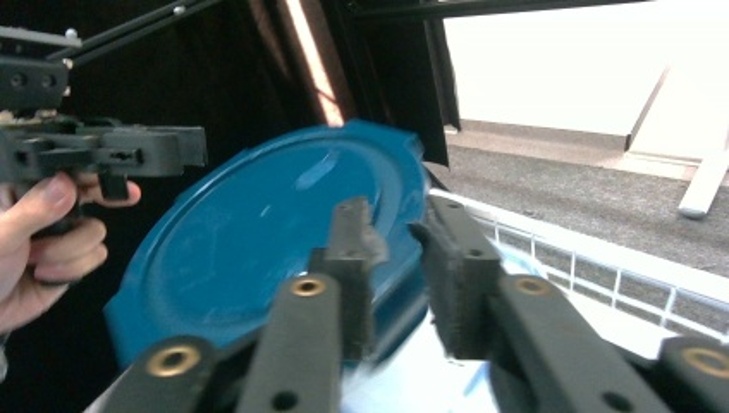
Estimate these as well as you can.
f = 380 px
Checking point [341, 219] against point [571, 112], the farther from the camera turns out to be point [571, 112].
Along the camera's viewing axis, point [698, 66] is 125 centimeters out.
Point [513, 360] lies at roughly 7 centimeters from the camera.
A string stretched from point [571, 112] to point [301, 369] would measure 182 centimeters.
